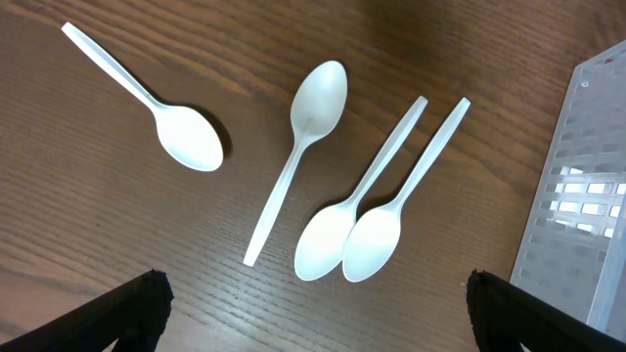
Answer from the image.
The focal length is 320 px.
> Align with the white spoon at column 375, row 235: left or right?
Right
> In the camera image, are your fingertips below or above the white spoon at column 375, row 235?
Below
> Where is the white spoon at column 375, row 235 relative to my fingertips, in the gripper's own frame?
Right: 0.046m, down: 0.073m, forward: 0.125m
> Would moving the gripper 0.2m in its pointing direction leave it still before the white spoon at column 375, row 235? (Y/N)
N
